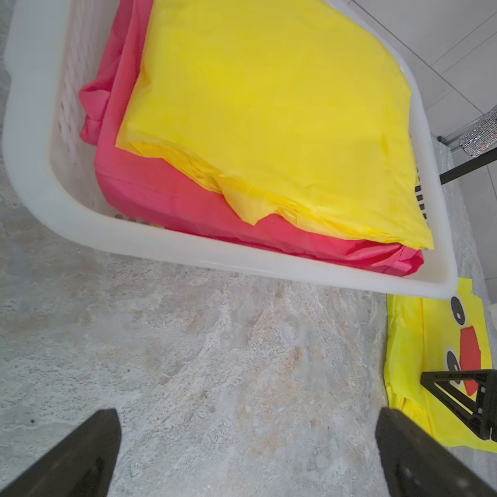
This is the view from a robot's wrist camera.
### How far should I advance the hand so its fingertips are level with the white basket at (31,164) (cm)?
Approximately 4.6 cm.

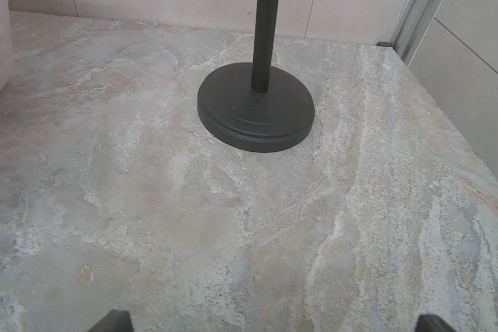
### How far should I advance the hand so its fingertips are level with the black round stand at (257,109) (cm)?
Approximately 19.4 cm.

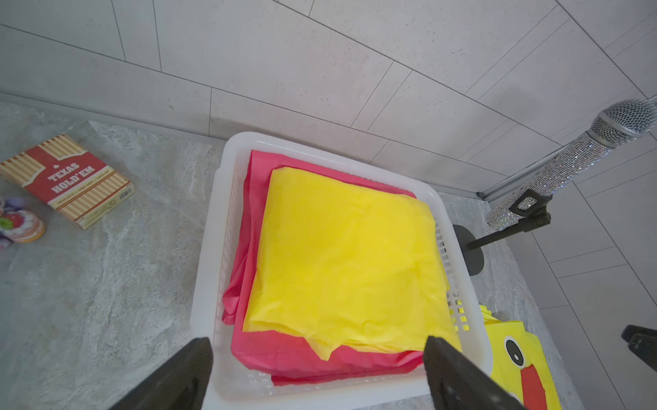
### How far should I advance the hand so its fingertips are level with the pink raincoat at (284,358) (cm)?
Approximately 6.7 cm.

